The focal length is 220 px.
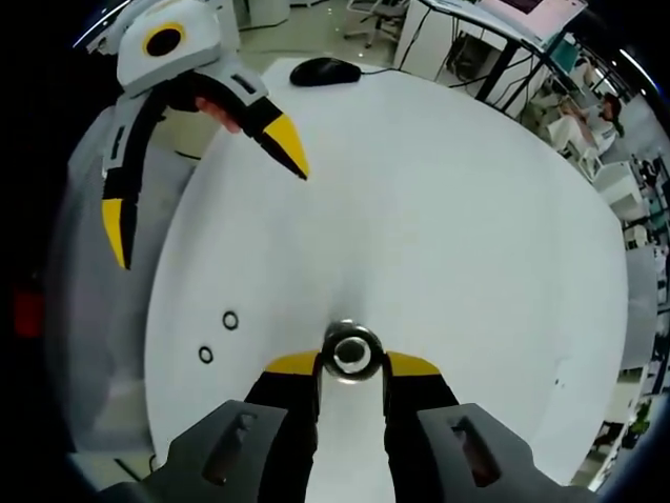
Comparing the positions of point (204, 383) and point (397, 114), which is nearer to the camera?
point (204, 383)

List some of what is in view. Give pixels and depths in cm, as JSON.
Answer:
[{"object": "large washer", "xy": [224, 321], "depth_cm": 19.4}]

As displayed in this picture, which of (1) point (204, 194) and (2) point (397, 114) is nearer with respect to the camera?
(1) point (204, 194)

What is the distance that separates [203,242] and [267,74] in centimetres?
31.9

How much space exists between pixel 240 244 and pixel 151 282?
0.457ft

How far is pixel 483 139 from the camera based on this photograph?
262mm

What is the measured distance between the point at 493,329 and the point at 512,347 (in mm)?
46

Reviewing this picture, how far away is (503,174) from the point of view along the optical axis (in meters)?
0.247

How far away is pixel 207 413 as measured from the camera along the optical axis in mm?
166

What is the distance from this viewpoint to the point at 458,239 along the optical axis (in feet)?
0.718

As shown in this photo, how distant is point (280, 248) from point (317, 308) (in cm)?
6.7

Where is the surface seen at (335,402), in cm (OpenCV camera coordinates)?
(-0.1, 14.3, 17.7)

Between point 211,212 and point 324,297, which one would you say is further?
point 211,212

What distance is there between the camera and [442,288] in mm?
205

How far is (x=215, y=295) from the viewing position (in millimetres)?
200

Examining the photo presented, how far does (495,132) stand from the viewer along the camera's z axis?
0.888ft

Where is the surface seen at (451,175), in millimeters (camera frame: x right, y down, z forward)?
(144, -96, 240)

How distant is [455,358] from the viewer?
0.188 m
